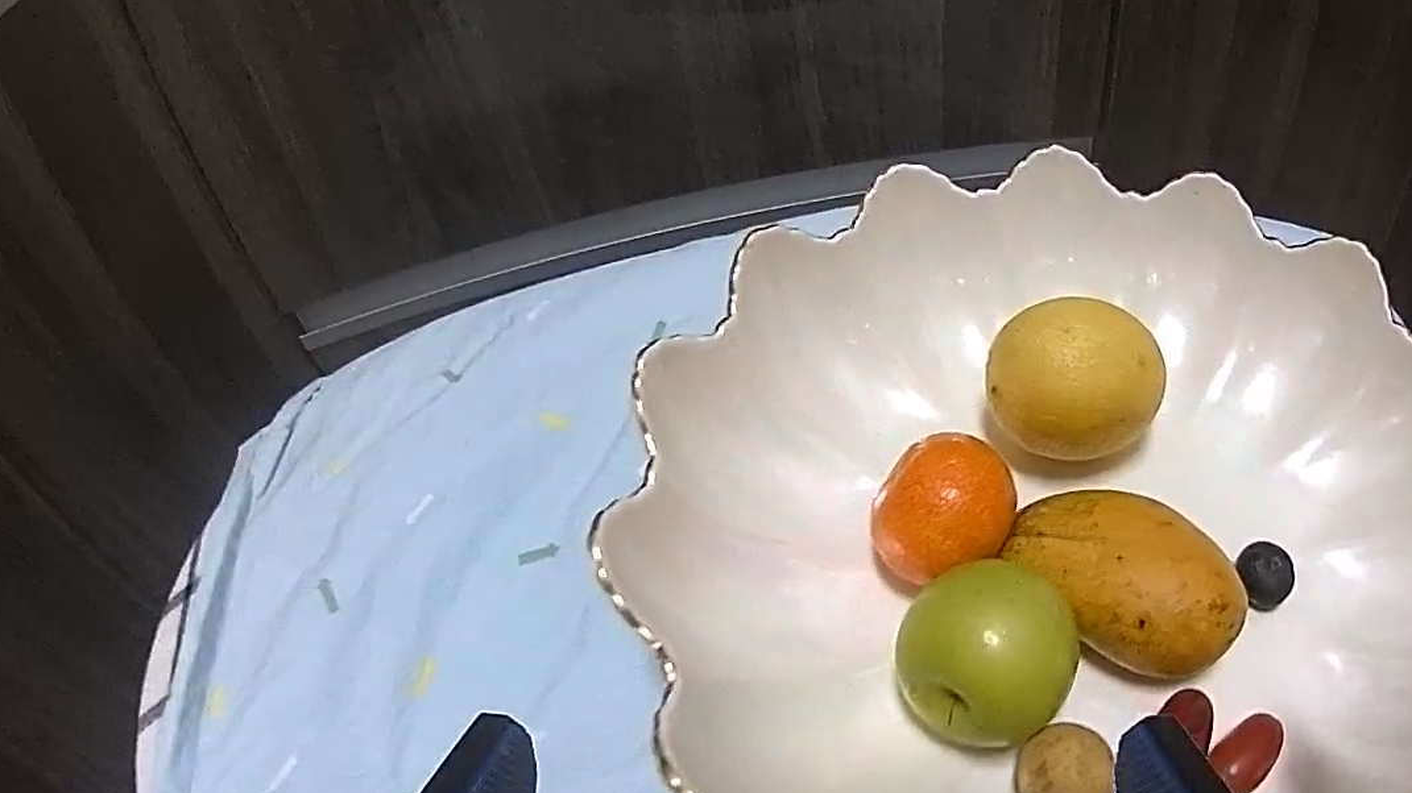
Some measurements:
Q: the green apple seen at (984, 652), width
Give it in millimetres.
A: 46 mm or so.
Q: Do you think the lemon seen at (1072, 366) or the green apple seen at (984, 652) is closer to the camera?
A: The green apple is nearer the lens.
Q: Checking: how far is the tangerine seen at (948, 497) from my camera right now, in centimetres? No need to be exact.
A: Depth: 22 cm.
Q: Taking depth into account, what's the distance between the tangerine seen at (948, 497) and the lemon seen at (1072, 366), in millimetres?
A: 59 mm or so.
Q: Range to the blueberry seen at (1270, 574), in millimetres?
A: Its depth is about 230 mm.
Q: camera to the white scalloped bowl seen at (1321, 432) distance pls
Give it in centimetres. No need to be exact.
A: That's 26 cm.
